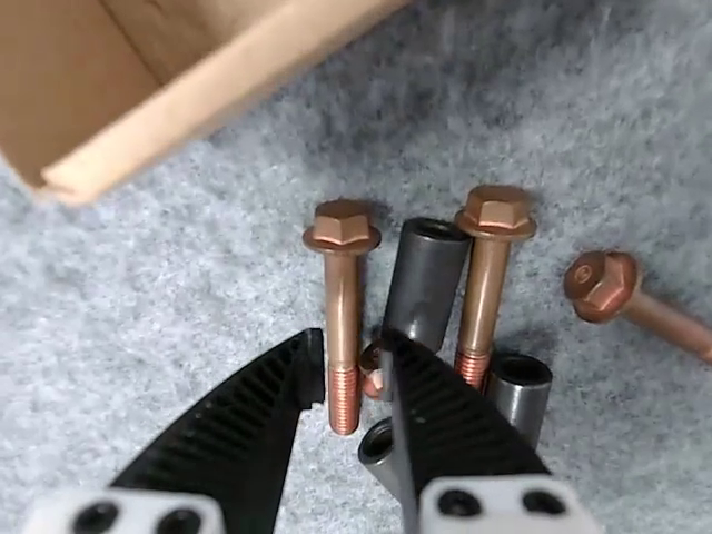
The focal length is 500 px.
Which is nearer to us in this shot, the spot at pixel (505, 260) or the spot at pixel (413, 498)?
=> the spot at pixel (413, 498)
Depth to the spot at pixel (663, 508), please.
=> 7.0 in
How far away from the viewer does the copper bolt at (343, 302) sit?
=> 5.5 in
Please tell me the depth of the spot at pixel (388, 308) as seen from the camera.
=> 5.6 in
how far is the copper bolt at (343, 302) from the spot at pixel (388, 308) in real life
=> 0.5 in
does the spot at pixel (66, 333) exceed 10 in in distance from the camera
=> nope
